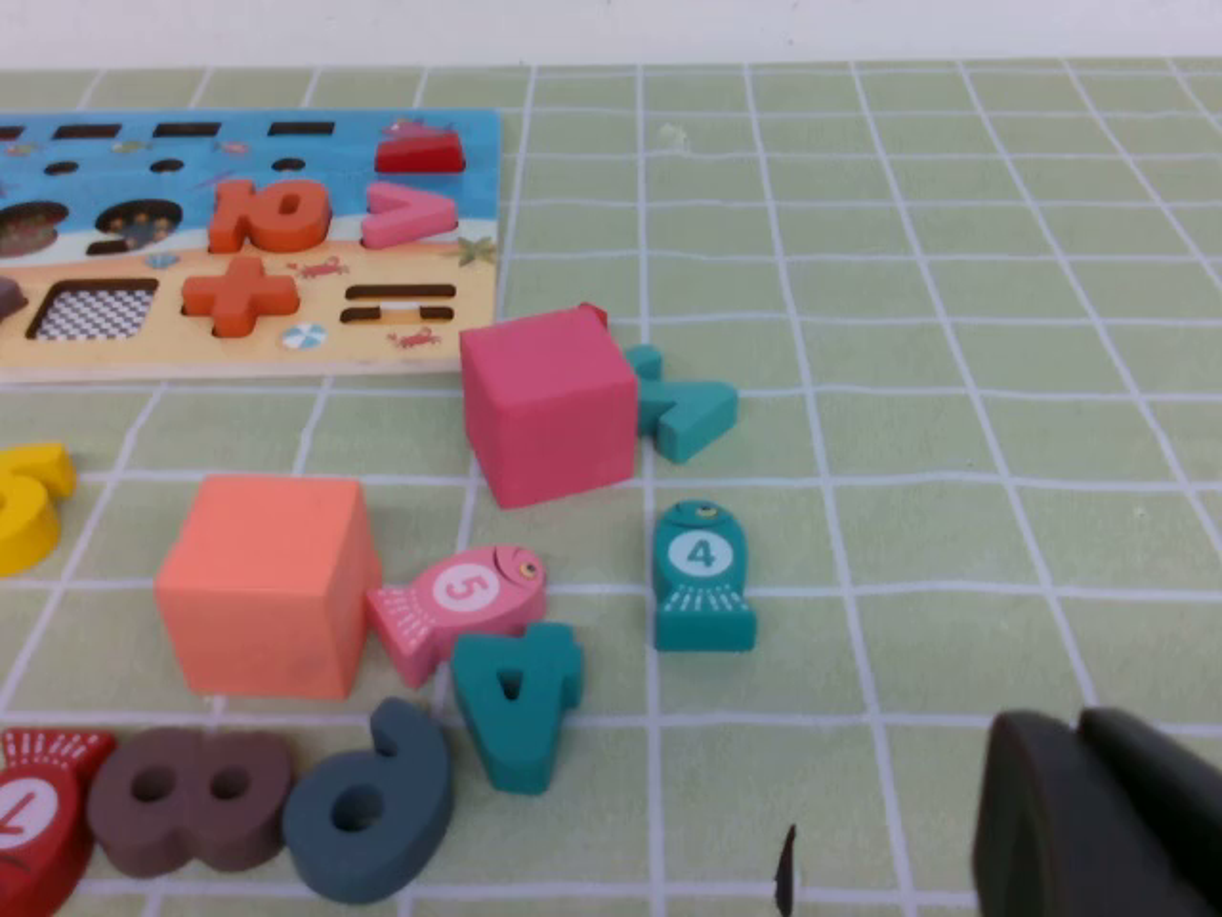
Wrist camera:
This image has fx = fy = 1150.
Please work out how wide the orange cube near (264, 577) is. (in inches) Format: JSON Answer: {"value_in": 1.7}
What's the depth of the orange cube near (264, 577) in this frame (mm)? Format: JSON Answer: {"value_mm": 238}
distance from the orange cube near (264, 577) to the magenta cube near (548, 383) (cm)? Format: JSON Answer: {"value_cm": 8.7}
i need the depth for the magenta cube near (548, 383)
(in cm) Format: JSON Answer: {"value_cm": 28.8}
